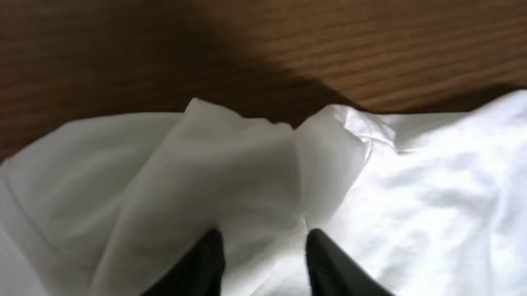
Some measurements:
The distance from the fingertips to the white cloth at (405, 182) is 85 mm.
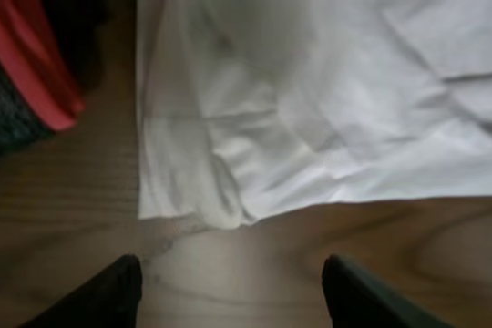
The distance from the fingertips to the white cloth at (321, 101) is 132 mm.
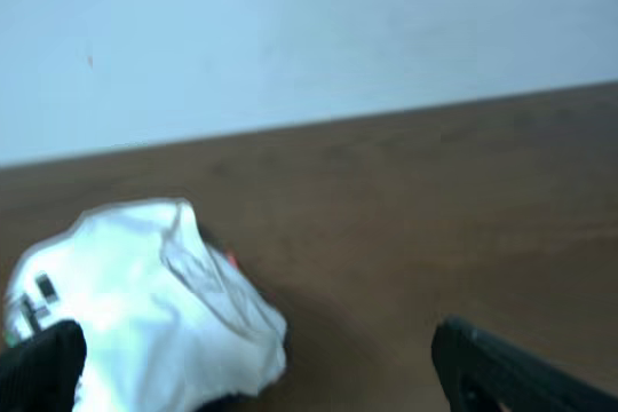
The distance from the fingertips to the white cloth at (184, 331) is 215 mm.
